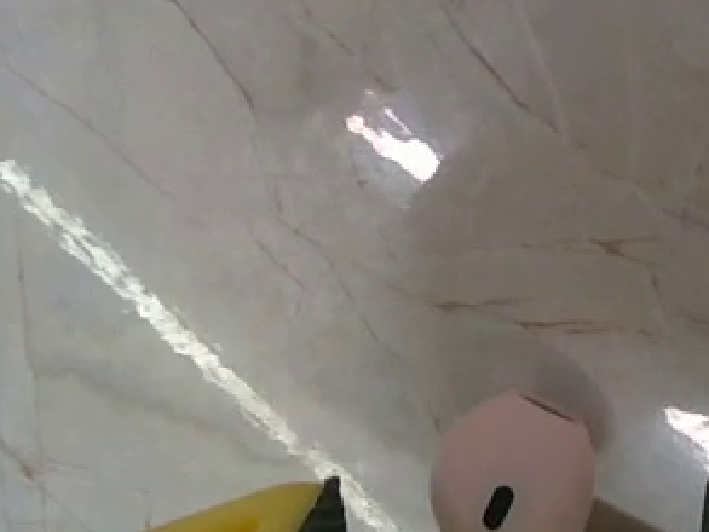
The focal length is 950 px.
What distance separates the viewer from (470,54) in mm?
84

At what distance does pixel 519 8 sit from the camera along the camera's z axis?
0.080 m

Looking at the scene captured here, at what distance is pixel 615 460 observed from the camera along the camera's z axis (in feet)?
0.309

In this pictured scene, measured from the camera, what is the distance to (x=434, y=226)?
93mm

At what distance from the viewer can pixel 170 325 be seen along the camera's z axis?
114 millimetres

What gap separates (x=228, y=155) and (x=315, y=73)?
0.57 inches

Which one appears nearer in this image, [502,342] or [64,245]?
[502,342]

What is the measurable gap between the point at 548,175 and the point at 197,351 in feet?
0.160

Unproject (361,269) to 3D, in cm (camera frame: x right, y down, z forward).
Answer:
(0.1, 0.0, 9.9)

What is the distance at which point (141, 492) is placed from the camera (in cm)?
12.8

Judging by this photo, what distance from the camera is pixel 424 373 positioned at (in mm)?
101

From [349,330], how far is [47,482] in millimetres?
56

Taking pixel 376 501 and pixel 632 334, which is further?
pixel 376 501

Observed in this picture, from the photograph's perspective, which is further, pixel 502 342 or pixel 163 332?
pixel 163 332

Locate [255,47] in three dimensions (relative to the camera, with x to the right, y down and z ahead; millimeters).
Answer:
(-10, -21, 94)

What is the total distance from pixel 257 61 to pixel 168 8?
1.1 cm

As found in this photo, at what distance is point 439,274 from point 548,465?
0.021 m

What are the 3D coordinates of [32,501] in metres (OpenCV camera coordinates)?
(-0.042, 0.031, 0.139)

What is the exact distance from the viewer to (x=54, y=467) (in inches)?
5.29

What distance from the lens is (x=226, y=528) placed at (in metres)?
0.085
